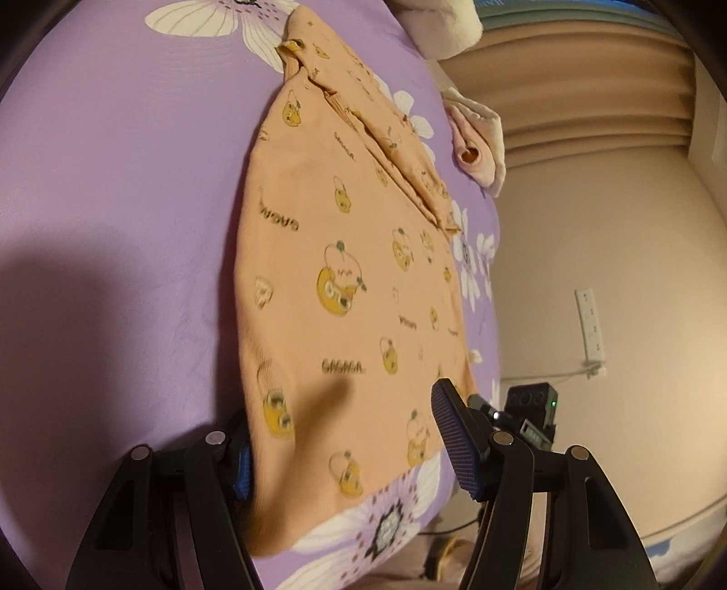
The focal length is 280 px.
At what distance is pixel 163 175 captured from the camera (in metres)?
0.075

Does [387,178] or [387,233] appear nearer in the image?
[387,233]

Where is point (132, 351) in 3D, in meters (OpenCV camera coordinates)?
(-0.068, 0.012, 0.062)

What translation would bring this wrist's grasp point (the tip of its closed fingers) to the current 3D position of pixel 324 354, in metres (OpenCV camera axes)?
(-0.018, -0.013, 0.004)

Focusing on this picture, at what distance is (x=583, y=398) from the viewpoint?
0.880 metres

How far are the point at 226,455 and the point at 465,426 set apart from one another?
7.8 centimetres

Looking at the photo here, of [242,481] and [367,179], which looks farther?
[367,179]

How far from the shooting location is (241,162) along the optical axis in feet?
0.360

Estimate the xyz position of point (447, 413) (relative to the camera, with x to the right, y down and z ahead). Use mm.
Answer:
(32, 39, 97)

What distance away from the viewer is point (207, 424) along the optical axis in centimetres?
8.0

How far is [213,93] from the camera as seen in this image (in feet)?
0.309

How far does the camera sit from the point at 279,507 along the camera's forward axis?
0.083m

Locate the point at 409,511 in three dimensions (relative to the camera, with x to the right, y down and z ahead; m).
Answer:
(0.041, 0.172, 0.192)

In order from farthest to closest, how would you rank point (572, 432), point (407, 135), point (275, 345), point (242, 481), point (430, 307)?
point (572, 432) > point (407, 135) > point (430, 307) > point (275, 345) > point (242, 481)

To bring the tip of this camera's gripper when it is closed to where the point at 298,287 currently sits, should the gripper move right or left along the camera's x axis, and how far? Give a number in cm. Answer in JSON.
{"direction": "left", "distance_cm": 2.8}

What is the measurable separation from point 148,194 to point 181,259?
0.091 ft

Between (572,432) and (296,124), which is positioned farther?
(572,432)

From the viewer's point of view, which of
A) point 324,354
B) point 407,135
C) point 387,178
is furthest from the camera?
point 407,135

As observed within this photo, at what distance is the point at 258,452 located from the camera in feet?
0.267

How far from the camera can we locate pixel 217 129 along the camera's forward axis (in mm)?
98

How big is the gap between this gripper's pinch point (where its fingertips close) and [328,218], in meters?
0.094

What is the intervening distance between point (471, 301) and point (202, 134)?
0.536 meters

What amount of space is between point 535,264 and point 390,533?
4.556ft

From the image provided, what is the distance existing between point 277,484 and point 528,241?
5.003 feet

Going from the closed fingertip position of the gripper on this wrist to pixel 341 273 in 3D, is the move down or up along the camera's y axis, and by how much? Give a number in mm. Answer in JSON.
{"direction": "up", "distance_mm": 56}

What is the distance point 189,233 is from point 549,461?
0.478 ft

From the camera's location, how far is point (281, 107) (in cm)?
12.4
